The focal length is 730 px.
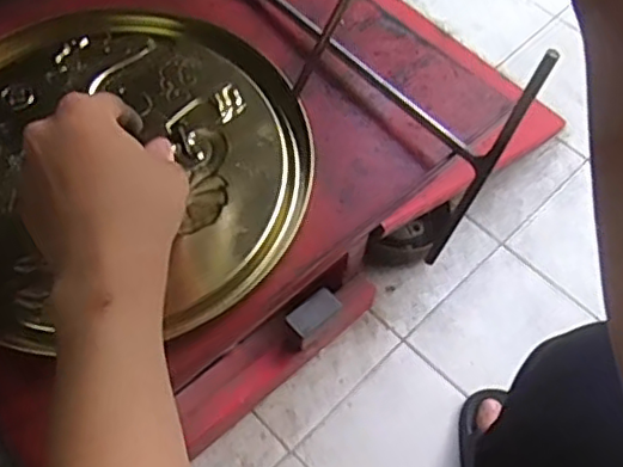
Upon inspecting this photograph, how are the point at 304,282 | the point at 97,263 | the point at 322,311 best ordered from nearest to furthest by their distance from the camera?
the point at 97,263 → the point at 304,282 → the point at 322,311

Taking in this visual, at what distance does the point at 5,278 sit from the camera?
0.412 meters

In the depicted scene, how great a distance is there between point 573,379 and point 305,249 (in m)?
0.172

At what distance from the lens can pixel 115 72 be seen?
0.494 metres

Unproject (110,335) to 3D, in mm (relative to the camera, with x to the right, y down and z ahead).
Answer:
(-80, 40, 285)

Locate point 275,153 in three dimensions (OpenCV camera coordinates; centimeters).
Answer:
(-2.4, -5.2, 47.5)

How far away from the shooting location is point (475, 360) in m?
0.902

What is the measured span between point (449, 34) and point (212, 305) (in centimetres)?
82.6

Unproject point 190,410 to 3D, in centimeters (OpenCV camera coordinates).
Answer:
(-12.7, 18.6, 75.6)

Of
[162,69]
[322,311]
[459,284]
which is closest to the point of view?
[162,69]

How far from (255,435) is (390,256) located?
0.924 feet

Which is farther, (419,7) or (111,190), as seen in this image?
(419,7)

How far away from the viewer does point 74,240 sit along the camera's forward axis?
30.8cm

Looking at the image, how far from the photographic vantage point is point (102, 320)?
28.6 cm

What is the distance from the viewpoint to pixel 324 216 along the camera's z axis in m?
0.456

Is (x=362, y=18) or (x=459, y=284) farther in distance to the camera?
(x=459, y=284)

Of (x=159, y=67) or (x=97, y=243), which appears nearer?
(x=97, y=243)

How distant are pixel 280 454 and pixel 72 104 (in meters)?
0.584

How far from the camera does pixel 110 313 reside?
11.34 inches

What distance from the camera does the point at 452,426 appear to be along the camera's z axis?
861 mm

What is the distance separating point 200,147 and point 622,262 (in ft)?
0.898

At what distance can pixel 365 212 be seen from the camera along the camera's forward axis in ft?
1.509
